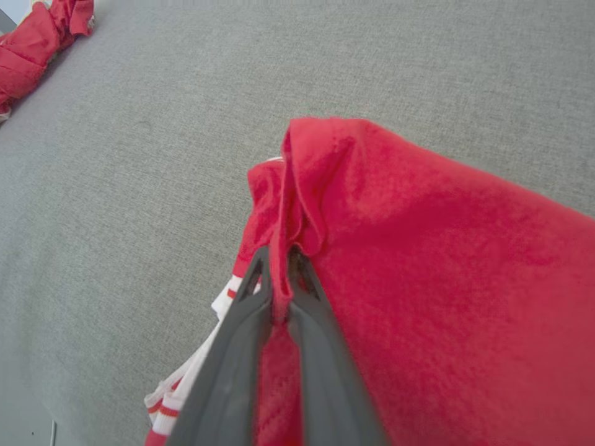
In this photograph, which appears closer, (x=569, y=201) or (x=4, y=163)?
(x=569, y=201)

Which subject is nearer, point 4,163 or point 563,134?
point 563,134

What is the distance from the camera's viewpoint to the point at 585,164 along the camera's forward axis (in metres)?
0.14

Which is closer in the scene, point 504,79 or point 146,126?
point 504,79

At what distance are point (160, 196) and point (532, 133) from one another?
213 millimetres

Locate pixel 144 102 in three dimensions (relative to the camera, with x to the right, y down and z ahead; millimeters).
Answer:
(-125, -99, 244)

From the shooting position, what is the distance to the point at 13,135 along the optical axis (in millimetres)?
308

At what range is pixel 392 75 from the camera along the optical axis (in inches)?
7.33

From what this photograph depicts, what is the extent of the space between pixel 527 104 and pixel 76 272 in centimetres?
29.3

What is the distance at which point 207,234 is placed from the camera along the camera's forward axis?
0.18 metres

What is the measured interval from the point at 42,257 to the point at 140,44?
219mm

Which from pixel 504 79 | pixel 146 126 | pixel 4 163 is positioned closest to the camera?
pixel 504 79

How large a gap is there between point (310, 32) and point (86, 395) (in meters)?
0.29

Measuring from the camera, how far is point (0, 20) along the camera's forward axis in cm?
76.5

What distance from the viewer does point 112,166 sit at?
0.23 m

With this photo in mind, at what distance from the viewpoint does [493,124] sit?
0.16 metres

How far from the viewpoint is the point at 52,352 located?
20.1 cm

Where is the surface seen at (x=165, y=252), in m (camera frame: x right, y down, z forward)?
(-0.080, 0.018, 0.183)

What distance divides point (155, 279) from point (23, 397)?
0.68 metres

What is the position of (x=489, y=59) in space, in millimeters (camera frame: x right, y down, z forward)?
(111, -95, 175)

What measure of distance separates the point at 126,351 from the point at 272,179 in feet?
0.46

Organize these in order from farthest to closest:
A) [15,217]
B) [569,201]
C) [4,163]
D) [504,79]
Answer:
[4,163]
[15,217]
[504,79]
[569,201]

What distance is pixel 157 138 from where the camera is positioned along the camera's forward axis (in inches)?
8.67
